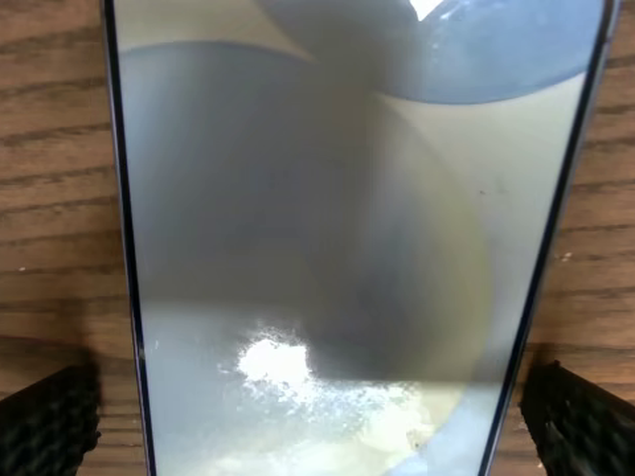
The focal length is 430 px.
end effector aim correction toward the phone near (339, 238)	Right: 8 mm; up: 38 mm.
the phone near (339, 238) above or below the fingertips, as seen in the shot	Above.
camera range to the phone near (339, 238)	77 mm.
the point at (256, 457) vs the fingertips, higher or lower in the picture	Lower.
